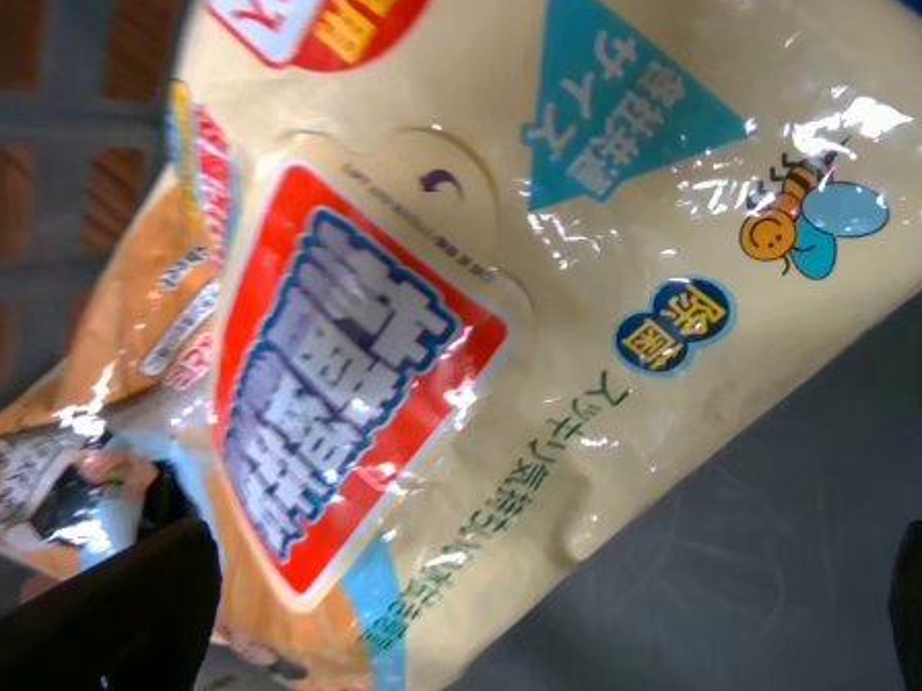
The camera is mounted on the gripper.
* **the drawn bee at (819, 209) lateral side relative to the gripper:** Right
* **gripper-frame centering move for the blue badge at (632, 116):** 1.3 centimetres to the right; 5.7 centimetres up
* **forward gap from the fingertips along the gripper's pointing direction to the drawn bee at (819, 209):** 1.7 centimetres
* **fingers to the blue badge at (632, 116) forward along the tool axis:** 2.2 centimetres
